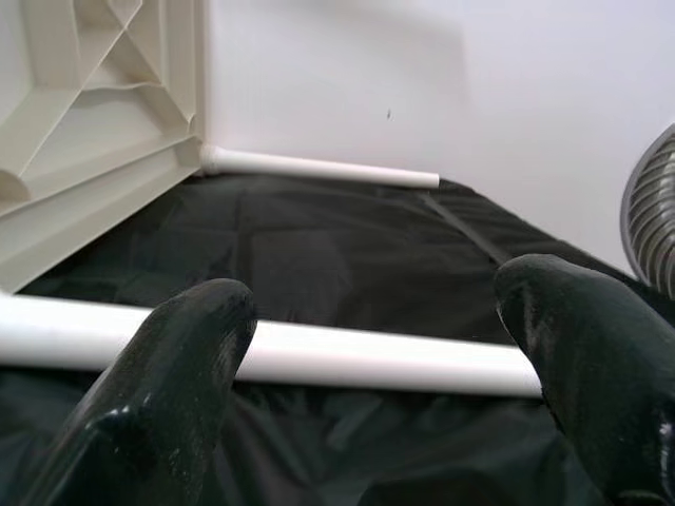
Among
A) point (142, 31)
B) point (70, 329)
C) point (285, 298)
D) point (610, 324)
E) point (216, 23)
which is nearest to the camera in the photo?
point (610, 324)

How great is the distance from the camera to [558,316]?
0.247 ft

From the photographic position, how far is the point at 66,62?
0.298 metres

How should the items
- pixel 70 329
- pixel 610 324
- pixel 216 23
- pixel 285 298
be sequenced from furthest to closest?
pixel 216 23 > pixel 285 298 > pixel 70 329 > pixel 610 324

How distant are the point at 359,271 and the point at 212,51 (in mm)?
453

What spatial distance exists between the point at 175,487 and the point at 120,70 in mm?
404

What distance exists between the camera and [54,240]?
1.030ft

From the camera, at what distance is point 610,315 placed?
6.5 cm

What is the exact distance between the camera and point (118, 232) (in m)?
0.380

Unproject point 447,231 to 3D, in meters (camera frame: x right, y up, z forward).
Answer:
(0.124, 0.018, 0.455)

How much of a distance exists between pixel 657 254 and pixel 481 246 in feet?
0.530

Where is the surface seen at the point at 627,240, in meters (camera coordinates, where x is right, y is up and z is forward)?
(0.290, 0.007, 0.410)

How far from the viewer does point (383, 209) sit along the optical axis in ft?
1.678

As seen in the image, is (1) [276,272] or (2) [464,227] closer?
(1) [276,272]

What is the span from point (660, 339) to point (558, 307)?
17 mm

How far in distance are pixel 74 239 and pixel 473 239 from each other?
363 millimetres

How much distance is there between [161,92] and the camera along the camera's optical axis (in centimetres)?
45.0

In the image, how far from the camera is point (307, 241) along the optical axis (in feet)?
1.300

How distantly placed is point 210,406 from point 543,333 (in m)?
0.063

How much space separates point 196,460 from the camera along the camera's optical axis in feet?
0.226

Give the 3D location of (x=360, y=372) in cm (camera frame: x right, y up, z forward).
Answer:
(1.3, -5.9, 19.9)

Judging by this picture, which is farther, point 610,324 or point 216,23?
point 216,23

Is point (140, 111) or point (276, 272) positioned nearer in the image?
point (276, 272)
